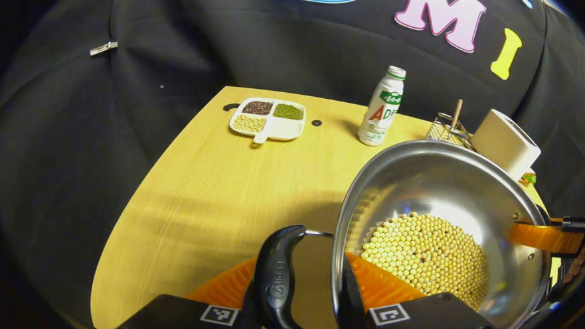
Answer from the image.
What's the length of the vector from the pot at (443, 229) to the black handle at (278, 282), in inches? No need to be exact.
8 inches

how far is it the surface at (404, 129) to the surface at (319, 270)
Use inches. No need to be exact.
Estimated: 20 inches.

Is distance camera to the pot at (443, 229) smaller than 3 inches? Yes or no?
no

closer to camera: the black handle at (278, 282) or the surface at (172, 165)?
Closer: the black handle at (278, 282)

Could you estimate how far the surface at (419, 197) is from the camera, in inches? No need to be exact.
Maybe 8 inches.

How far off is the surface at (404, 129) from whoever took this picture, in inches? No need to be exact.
Roughly 22 inches from the viewpoint.

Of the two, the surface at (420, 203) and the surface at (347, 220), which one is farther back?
The surface at (420, 203) is further away.

